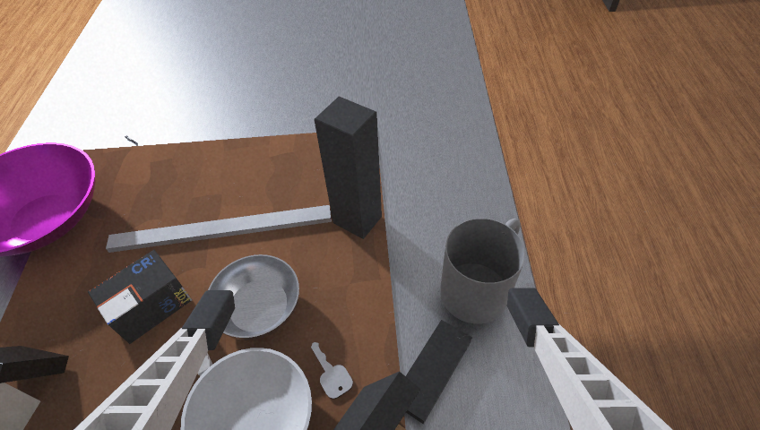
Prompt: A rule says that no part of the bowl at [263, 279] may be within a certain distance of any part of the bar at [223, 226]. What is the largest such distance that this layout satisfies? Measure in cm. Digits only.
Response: 5.5

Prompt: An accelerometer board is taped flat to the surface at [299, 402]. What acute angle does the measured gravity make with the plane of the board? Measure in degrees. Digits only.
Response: 47

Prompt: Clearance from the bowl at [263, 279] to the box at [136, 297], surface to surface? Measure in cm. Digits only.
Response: 2.7

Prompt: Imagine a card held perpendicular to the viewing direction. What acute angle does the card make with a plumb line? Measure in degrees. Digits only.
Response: 52

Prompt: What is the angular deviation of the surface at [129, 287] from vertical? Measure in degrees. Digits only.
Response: 90

